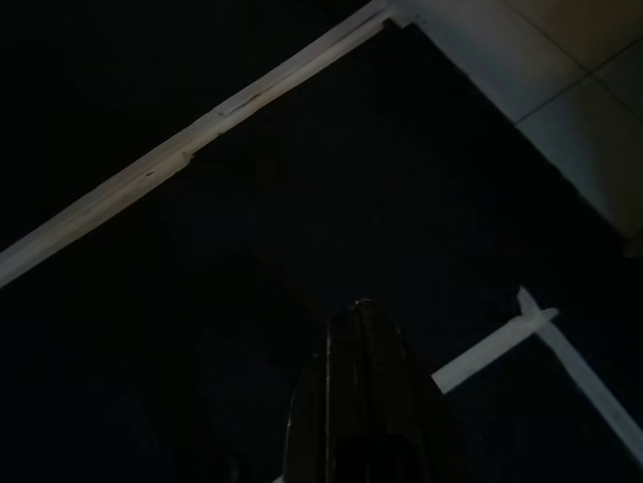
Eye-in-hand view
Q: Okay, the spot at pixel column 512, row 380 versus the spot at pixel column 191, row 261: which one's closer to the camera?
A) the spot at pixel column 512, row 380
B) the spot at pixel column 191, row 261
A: A) the spot at pixel column 512, row 380
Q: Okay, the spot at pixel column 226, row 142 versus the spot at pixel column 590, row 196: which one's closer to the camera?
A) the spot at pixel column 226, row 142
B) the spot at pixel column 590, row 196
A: B) the spot at pixel column 590, row 196
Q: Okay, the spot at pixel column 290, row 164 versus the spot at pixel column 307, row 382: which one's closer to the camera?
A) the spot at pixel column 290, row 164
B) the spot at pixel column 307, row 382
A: B) the spot at pixel column 307, row 382
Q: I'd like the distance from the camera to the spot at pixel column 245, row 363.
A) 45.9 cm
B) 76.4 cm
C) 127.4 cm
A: A) 45.9 cm
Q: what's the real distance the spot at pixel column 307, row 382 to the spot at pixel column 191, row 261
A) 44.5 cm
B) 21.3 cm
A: A) 44.5 cm
